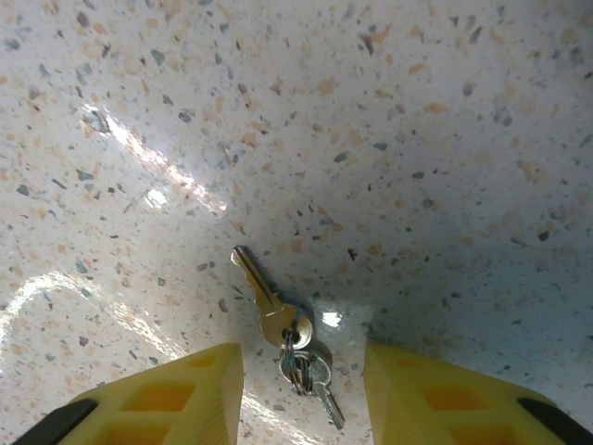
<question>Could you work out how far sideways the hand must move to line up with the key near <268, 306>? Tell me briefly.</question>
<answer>Close to 0.3 inches to the left.</answer>
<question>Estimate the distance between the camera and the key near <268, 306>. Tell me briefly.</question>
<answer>It's about 3.5 inches away.</answer>
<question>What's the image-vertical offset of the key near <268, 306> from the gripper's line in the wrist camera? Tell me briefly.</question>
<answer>Should be 0.6 inches up.</answer>
